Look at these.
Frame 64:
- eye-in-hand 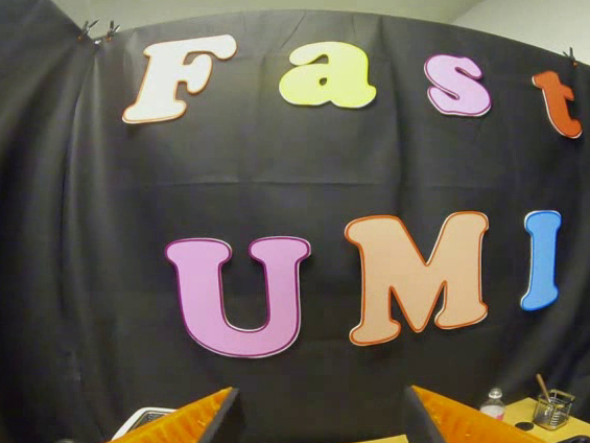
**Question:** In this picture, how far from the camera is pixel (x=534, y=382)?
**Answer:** 66.5 cm

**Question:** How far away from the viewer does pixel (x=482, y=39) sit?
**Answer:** 74.1 cm

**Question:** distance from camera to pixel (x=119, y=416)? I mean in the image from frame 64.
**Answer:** 64.3 cm

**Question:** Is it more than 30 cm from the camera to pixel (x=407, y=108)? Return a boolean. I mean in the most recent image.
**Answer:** true

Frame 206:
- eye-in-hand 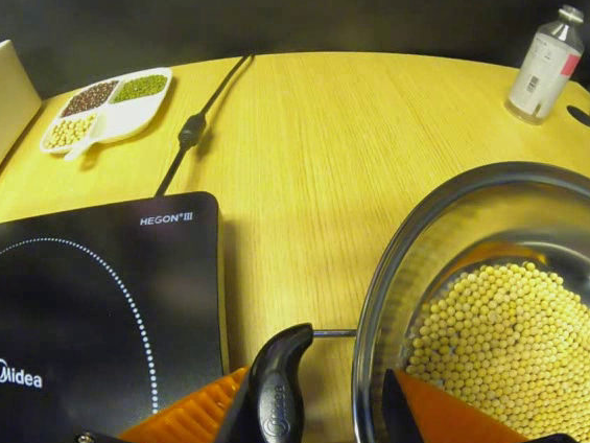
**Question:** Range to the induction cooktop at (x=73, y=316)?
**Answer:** 14.4 cm

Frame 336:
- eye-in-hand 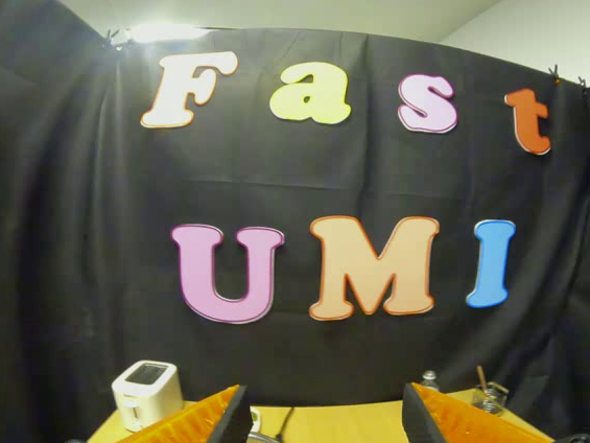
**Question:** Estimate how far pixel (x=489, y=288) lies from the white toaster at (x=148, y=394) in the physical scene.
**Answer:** 95.9 cm

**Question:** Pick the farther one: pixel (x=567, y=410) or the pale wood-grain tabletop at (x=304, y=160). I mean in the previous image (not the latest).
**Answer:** the pale wood-grain tabletop at (x=304, y=160)

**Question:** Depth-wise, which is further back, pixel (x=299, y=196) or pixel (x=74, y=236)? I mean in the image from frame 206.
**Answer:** pixel (x=299, y=196)

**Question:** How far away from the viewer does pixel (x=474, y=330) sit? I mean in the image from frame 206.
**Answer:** 16.3 cm

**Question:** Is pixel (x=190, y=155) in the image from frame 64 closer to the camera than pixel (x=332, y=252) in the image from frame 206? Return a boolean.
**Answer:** false

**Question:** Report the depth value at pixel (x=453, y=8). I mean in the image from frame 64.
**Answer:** 145.3 cm

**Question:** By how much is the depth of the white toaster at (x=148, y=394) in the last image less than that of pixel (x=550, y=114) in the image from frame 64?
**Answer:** 9.8 cm

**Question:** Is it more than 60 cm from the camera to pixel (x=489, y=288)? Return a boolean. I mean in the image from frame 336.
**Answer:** true

